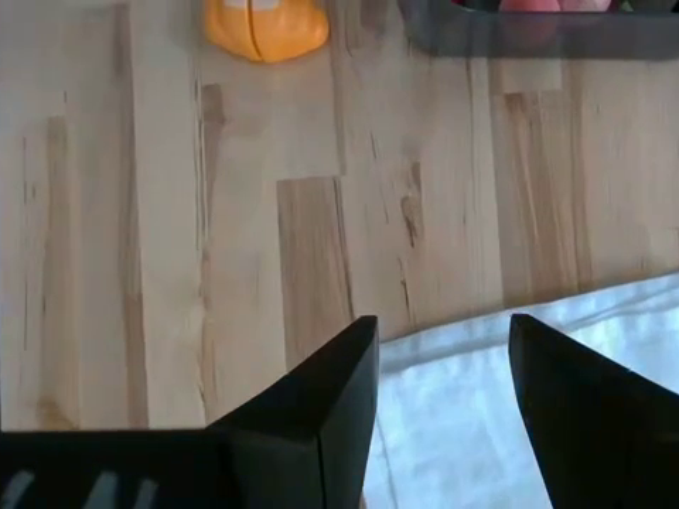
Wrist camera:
In the photo, the folded white cloth at (664, 348) is found to the right of the gripper.
The range from the camera to the folded white cloth at (664, 348) is 255 mm.
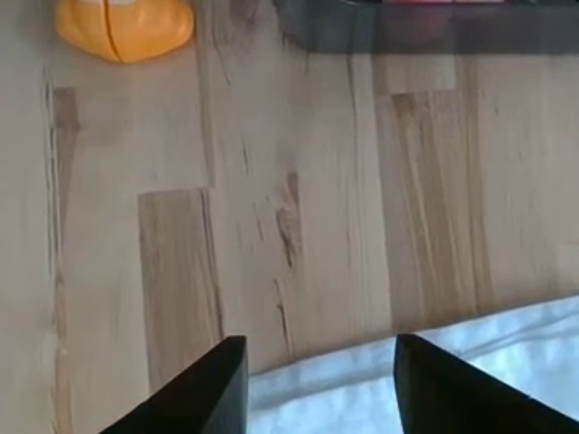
In the photo, the white cloth at (571, 375) is found to the right of the gripper.
The range from the camera to the white cloth at (571, 375) is 254 mm.
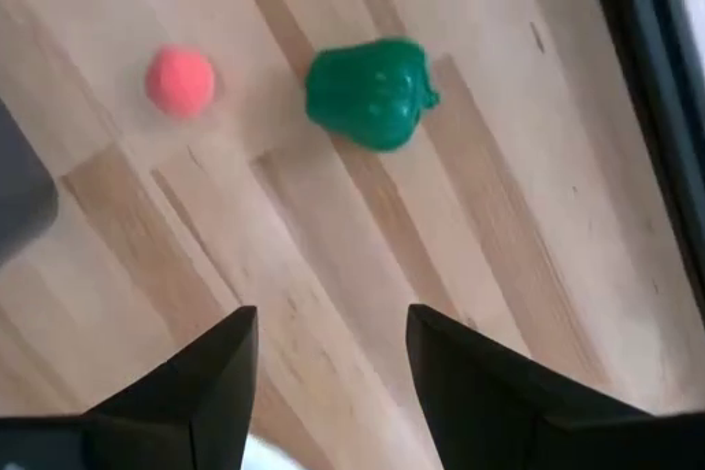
In the photo, the pink berry is found to the left of the gripper.
The range from the camera to the pink berry is 198 mm.
